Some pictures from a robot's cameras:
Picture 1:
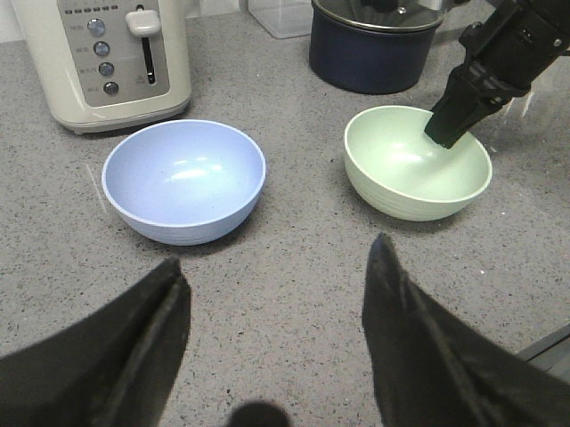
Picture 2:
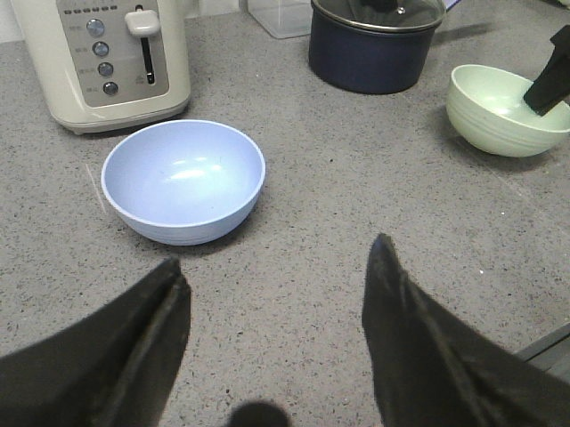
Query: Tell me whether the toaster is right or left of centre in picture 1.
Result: left
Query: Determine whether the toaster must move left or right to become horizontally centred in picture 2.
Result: right
